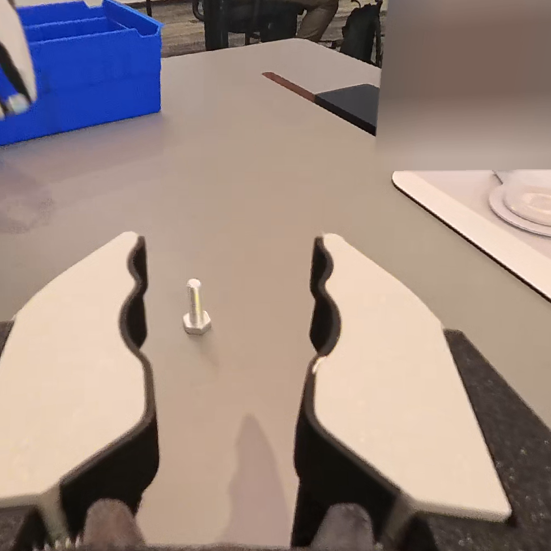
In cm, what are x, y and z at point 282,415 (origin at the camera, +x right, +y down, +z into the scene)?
(0.2, 7.7, 25.3)

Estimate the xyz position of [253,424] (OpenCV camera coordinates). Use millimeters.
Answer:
(-13, 81, 248)

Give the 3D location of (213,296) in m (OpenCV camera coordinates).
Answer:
(-0.046, 0.015, 0.323)

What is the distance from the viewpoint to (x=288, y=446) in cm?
23.9

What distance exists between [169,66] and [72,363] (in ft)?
2.47

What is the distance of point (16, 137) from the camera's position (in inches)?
19.38

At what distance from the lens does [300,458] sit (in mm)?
80

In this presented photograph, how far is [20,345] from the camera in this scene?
81 mm

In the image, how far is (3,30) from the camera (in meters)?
0.28

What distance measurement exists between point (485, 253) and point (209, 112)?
37.7cm

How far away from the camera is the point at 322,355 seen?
0.10 m

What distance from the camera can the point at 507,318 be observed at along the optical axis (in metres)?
0.32

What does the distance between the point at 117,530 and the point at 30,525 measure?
0.01 m

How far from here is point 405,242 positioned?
1.262ft

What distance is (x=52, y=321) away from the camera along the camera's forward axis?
8.7cm

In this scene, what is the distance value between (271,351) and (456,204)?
24.0 centimetres
